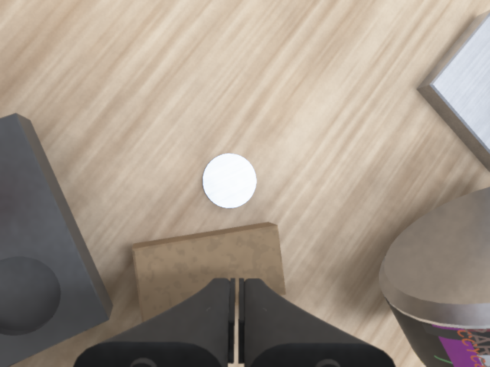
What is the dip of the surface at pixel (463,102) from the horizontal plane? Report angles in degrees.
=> 0°
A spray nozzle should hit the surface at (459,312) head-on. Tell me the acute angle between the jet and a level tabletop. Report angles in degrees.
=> 17°
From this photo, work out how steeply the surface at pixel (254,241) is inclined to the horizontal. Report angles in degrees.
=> 0°
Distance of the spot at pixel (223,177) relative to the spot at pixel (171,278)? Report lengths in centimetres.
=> 4.2 cm
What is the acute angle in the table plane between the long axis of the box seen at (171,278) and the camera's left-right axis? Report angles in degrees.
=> 7°
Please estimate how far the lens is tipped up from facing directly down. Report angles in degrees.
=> 14°
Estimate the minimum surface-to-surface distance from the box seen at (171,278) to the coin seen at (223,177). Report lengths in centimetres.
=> 0.8 cm
